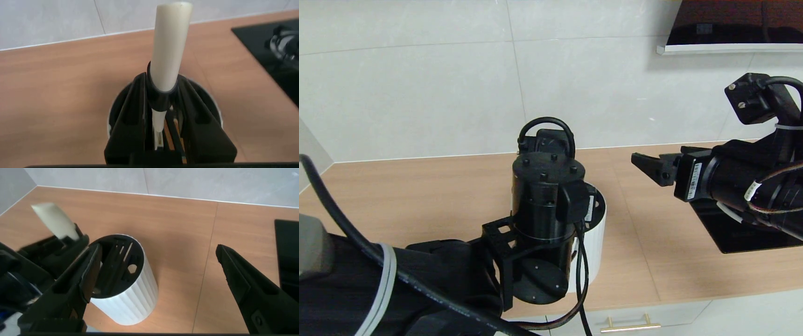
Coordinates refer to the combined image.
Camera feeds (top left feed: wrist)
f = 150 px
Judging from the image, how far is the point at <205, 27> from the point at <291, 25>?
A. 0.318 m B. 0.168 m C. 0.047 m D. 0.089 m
A
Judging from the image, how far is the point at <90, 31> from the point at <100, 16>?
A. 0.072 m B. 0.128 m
A
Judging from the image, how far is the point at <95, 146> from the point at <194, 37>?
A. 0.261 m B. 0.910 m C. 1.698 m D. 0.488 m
D
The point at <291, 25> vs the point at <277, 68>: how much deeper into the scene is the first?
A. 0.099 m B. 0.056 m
A
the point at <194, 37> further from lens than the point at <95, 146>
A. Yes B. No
A
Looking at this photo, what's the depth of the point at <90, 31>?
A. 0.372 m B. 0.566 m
B
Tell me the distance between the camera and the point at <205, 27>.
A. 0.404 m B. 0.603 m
B
